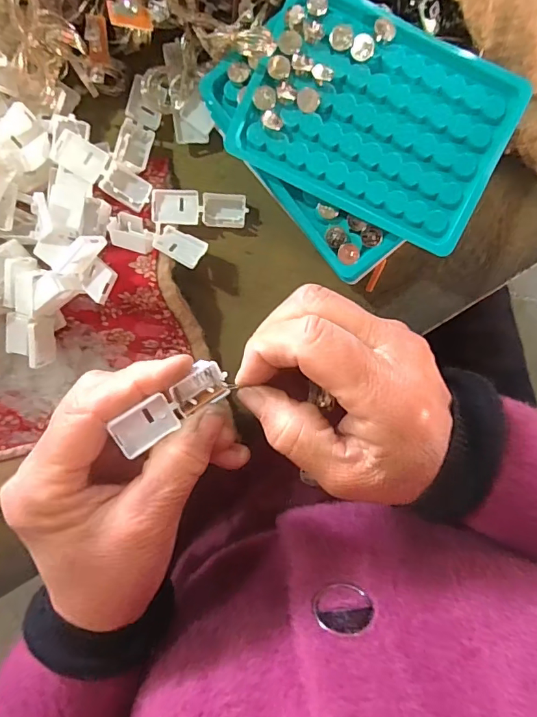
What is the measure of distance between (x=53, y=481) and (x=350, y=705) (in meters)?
0.147

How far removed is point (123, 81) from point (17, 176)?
0.085m

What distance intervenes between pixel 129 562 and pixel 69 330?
14.7 cm

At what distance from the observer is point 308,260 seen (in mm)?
285

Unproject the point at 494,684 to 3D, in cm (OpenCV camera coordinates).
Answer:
(9.1, 13.1, 18.0)

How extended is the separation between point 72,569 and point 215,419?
0.281 ft

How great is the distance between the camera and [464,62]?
9.07 inches

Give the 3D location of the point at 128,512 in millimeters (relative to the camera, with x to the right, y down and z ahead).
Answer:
(-59, 65, 194)

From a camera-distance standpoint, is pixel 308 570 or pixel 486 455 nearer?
pixel 486 455

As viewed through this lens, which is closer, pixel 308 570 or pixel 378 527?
pixel 308 570

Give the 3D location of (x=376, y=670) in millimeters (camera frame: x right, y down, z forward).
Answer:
(46, 132, 192)

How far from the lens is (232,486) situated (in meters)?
0.408

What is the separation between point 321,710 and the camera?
176mm

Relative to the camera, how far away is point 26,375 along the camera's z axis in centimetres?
28.9

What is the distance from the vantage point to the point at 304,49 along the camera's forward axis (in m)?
0.231

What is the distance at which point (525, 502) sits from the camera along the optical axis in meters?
0.218

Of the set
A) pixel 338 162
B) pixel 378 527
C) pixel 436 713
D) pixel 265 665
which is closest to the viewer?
pixel 436 713

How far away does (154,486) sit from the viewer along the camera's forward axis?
197 mm

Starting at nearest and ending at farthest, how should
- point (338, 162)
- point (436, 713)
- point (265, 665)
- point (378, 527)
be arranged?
point (436, 713)
point (265, 665)
point (338, 162)
point (378, 527)

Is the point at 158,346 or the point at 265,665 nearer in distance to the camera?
the point at 265,665

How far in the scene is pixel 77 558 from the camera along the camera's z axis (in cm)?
19.1

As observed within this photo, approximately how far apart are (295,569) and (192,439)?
96mm

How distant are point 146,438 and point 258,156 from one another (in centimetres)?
15.6
